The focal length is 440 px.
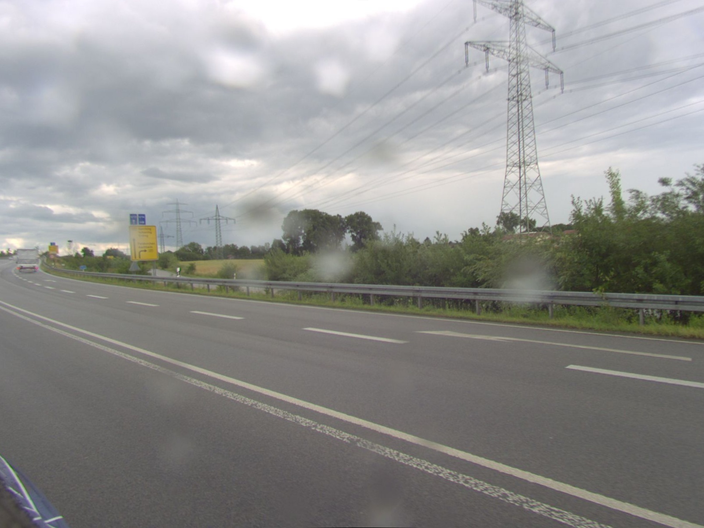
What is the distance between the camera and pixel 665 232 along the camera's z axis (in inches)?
496

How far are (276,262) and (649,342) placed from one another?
1857 inches

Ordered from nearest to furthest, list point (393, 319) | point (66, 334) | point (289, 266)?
point (66, 334) < point (393, 319) < point (289, 266)

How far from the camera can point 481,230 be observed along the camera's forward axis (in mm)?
18995

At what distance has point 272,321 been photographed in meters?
11.9

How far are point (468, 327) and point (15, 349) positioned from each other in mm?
9337

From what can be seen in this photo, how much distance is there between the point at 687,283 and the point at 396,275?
11.0 meters

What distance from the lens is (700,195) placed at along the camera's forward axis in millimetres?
12308

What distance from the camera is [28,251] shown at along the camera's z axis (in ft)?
200

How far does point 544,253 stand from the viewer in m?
15.0

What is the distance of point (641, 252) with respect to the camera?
13553 millimetres

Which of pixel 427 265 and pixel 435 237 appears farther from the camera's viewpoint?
pixel 427 265

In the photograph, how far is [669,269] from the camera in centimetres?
1209

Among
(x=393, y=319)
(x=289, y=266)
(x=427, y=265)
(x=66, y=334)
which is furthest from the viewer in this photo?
(x=289, y=266)

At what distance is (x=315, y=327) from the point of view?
10708mm

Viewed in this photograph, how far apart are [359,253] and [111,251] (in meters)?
21.8

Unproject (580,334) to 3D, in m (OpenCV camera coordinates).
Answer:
(4.96, 1.49, 9.37)

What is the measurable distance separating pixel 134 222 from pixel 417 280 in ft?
84.8

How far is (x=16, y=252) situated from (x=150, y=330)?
63.8 m

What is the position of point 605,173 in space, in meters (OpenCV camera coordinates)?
(9.83, -3.41, 16.67)

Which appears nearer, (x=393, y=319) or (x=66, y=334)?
(x=66, y=334)

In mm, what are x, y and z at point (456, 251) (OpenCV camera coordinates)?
(4529, -529, 18925)

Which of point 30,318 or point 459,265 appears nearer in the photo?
point 30,318
